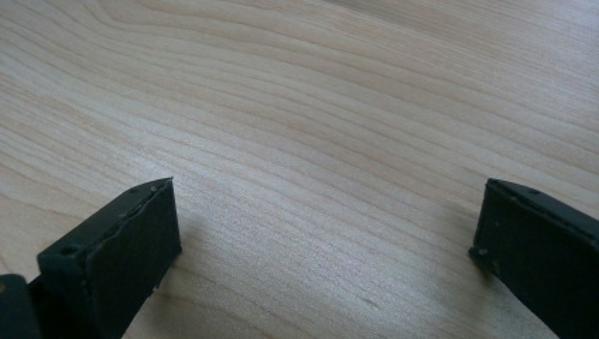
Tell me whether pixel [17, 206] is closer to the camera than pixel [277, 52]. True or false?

True.

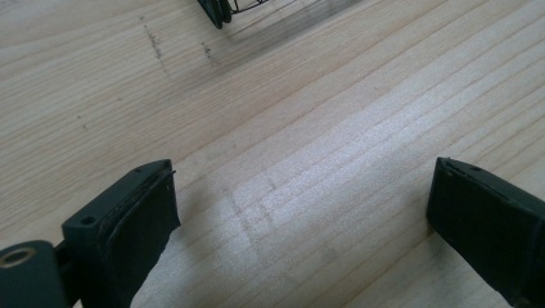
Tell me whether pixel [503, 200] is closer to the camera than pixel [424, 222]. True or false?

True.

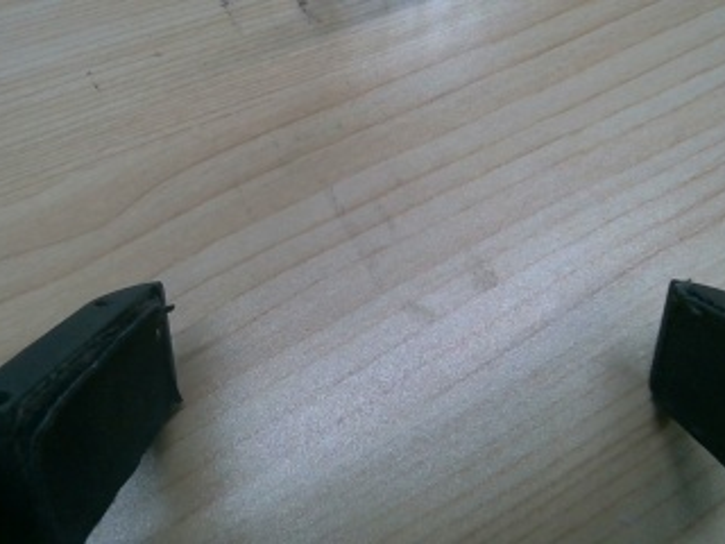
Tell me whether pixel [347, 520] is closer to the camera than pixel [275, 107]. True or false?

True.

